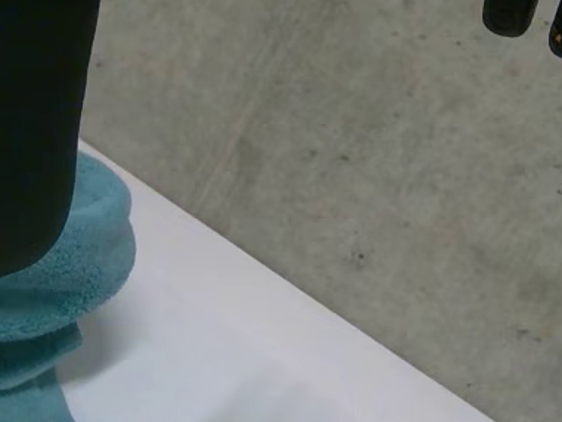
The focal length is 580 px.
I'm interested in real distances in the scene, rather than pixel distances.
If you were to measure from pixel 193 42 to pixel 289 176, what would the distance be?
20.6 centimetres

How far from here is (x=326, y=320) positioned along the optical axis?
0.688m

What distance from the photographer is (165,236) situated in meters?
0.680

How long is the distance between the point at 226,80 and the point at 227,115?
0.043 metres

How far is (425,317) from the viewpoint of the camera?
67.7 cm

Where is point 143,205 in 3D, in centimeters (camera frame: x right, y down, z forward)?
(-16.4, -0.7, 72.0)

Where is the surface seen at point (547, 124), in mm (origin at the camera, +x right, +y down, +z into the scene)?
(285, -92, 595)

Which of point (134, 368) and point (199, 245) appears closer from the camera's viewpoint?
point (134, 368)

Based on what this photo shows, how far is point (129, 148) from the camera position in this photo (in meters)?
0.782

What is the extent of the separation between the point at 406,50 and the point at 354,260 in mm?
251

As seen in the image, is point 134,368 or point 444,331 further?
point 444,331

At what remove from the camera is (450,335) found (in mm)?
670

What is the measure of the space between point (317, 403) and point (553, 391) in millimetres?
288

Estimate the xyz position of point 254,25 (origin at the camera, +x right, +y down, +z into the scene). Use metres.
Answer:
(-0.031, -0.222, 0.693)

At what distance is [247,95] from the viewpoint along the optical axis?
711 millimetres

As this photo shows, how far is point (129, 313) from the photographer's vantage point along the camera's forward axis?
534mm

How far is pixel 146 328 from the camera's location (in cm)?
52.9

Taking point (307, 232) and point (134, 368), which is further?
point (307, 232)

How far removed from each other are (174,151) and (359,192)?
0.247 meters

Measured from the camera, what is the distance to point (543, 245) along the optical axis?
61.8cm
